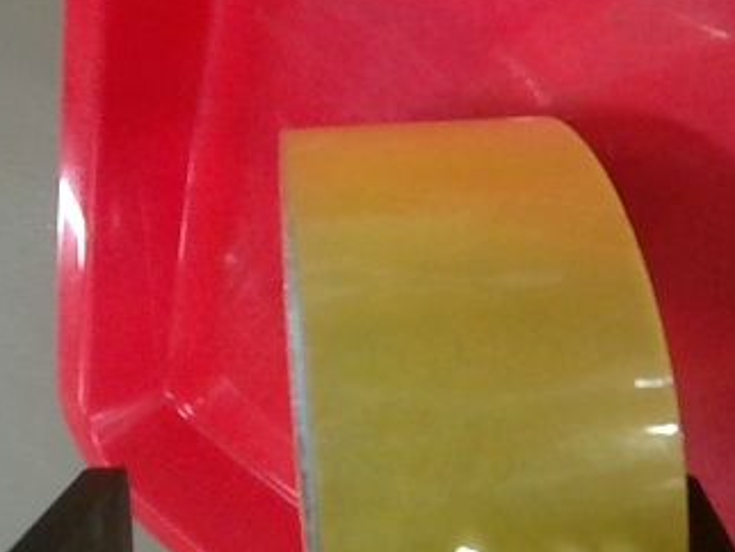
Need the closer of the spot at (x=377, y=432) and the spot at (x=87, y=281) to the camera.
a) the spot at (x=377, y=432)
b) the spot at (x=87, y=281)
a
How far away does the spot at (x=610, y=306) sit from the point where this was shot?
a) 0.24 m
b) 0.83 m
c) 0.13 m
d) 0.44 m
c
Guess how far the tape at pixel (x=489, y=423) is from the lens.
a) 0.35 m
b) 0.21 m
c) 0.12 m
c
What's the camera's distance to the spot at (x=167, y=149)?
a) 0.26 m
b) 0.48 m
a
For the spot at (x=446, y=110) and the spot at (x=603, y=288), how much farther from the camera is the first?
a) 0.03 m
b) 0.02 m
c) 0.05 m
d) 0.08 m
d
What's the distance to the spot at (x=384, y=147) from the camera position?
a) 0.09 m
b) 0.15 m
b
